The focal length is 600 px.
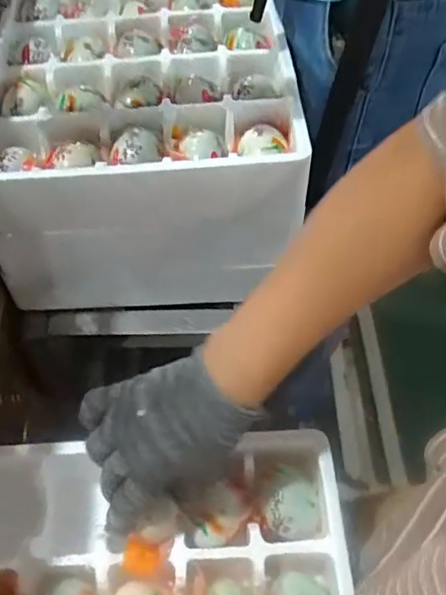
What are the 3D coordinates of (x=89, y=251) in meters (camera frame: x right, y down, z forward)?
(-0.126, -0.044, 0.558)

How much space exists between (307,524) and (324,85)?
38.7cm

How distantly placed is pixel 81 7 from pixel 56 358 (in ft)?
1.286

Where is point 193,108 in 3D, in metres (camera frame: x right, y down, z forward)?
(-0.027, -0.172, 0.544)

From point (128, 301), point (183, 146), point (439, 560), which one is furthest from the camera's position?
point (128, 301)

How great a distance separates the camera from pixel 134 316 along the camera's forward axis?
636mm

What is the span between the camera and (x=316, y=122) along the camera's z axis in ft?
1.946

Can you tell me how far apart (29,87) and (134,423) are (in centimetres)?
35.8

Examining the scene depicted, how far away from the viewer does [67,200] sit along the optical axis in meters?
0.506

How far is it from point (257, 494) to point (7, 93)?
0.433 m

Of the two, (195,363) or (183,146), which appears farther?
(183,146)

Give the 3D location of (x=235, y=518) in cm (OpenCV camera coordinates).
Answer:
(0.9, 16.9, 45.7)

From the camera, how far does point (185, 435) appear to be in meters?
0.397

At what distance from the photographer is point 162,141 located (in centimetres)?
53.4

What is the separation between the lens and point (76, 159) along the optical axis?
0.509m

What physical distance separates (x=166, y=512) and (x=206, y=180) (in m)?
0.267

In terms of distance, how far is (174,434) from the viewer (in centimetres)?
39.7

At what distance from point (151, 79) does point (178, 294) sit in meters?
0.215

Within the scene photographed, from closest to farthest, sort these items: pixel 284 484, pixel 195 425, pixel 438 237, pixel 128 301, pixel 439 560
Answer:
pixel 439 560
pixel 438 237
pixel 195 425
pixel 284 484
pixel 128 301

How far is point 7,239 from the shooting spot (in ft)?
1.758

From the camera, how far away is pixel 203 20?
24.78 inches

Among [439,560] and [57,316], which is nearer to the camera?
[439,560]

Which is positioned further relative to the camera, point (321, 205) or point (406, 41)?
point (406, 41)
